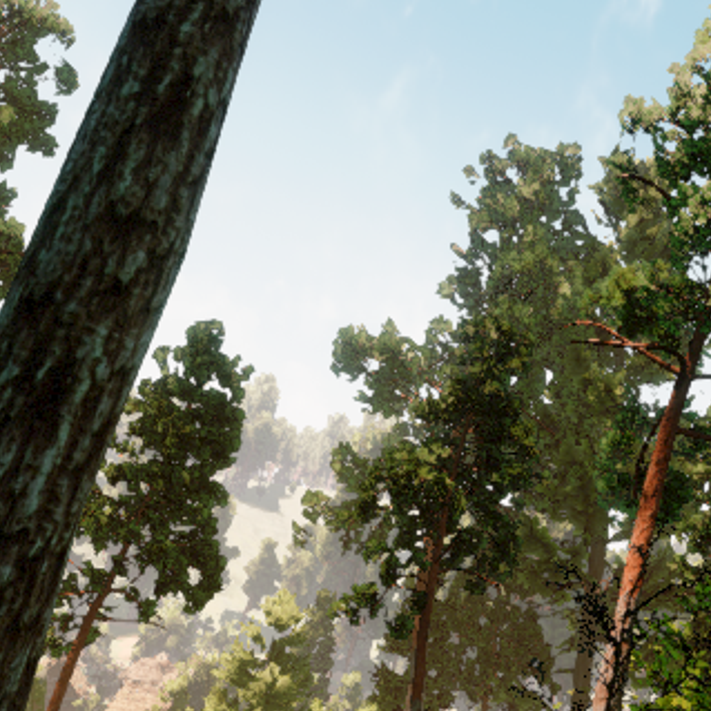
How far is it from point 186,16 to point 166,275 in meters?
2.13

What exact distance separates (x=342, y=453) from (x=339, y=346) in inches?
352

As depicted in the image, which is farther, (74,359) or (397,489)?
(397,489)

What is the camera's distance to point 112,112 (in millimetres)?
6300

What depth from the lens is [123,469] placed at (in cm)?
3410

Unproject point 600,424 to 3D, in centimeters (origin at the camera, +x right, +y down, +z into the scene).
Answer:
(2135, 608, 5860)

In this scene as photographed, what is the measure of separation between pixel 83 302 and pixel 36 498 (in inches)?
57.5

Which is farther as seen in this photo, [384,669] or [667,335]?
[384,669]

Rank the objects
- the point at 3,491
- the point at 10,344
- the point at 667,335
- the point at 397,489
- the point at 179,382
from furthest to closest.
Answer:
the point at 179,382, the point at 397,489, the point at 667,335, the point at 10,344, the point at 3,491

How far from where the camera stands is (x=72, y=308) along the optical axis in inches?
229

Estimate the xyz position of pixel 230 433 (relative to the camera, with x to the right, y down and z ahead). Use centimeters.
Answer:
(-555, 387, 3544)

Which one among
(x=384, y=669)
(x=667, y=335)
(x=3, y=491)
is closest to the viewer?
(x=3, y=491)

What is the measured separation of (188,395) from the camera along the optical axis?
116 ft

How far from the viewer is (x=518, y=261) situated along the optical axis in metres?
56.0

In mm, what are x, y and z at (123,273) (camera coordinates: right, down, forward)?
(-1701, -599, 6007)

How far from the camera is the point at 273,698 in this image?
50922 mm

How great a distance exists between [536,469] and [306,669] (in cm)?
2449

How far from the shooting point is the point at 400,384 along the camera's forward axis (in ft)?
204

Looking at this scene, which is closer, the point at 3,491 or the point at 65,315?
the point at 3,491

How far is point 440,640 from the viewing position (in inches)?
2235

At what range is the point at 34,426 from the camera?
5.56 meters

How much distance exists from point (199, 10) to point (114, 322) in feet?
8.90

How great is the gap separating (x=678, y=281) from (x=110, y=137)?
90.1ft
